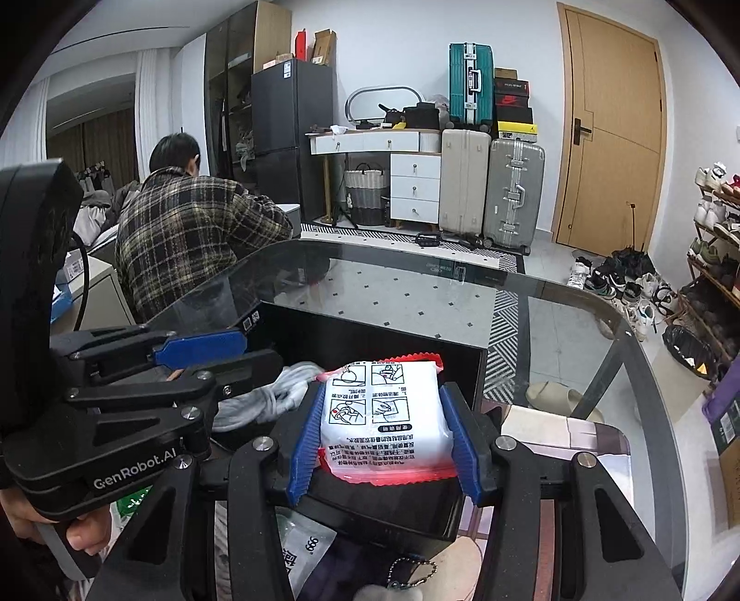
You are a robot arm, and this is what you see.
- nearer of the sachet at <303, 546> and the plaid shirt at <185, 236>: sachet
- the white packet at <386, 419> distance from the plaid shirt at <185, 236> (cm): 76.3
- nearer of the white packet at <386, 419> and the point at <329, 94>: white packet at <386, 419>
- camera range to the point at <515, 386> (cm): 24.1
